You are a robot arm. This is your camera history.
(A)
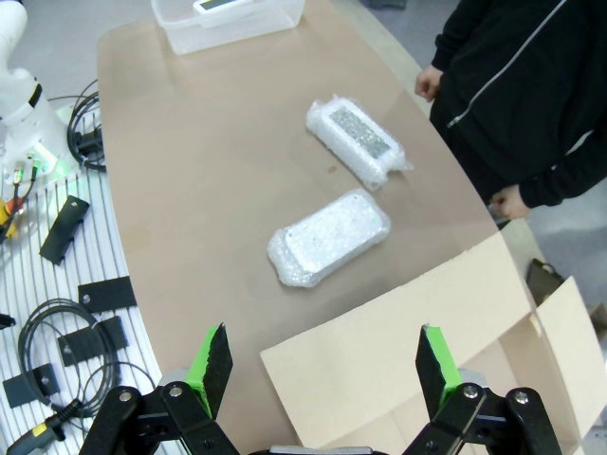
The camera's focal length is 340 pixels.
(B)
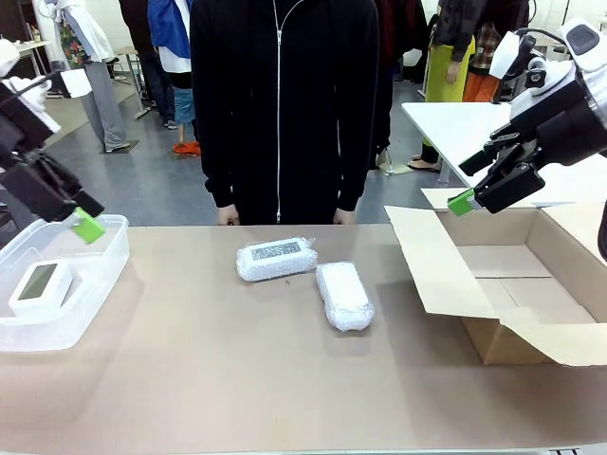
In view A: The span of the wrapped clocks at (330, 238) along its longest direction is 17 centimeters.
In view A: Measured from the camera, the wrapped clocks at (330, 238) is 46 centimeters away.
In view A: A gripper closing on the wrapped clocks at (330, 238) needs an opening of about 8 centimeters.
